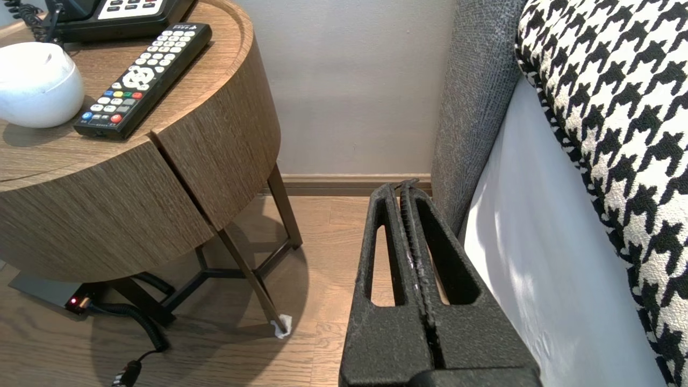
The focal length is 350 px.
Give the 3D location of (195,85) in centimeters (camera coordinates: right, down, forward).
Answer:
(-14.6, -10.6, 33.2)

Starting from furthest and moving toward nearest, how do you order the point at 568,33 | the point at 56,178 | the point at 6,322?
the point at 6,322, the point at 56,178, the point at 568,33

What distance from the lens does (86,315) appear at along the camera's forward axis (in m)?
0.725

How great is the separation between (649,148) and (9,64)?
0.428 metres

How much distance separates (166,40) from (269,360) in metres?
0.566

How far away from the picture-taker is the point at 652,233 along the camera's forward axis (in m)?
0.141

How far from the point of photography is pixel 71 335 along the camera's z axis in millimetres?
700

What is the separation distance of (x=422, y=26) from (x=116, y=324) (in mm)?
829

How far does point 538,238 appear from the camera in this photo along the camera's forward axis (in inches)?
11.31

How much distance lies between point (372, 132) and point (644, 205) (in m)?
0.627

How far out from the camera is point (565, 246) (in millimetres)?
249

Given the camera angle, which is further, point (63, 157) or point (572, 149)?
point (63, 157)

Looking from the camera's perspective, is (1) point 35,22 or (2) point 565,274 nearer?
(2) point 565,274

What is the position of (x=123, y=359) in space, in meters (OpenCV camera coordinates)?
(-0.438, 0.323, 0.666)

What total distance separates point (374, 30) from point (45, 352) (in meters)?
0.886

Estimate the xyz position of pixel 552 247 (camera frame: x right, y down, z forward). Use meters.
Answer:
(0.161, 0.041, 0.266)

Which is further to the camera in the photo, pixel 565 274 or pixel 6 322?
pixel 6 322

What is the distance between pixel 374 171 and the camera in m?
0.856

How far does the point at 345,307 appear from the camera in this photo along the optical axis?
71.6 cm

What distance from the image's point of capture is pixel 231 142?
0.353 m

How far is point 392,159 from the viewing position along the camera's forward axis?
813 millimetres

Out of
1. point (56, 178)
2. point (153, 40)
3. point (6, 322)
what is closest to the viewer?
point (56, 178)

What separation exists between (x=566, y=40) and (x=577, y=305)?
0.177 meters
